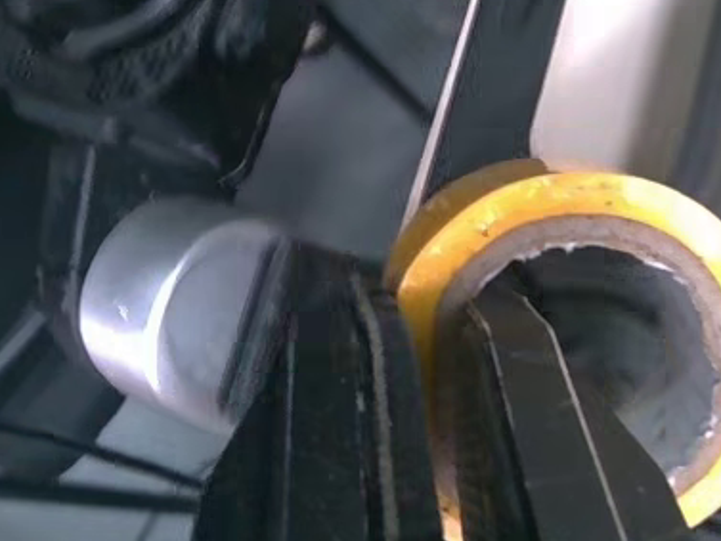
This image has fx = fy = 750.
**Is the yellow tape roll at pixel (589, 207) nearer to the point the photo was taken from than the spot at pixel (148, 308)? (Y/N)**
Y

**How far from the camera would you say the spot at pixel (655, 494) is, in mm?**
I'd say 65mm.

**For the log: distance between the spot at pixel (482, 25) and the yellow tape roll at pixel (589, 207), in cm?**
About 6.1cm, straight-line.

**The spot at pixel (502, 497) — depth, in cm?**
Around 6.7cm.

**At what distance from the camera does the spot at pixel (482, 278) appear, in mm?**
About 88mm from the camera.

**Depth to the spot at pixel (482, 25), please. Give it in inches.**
I'd estimate 5.3in.

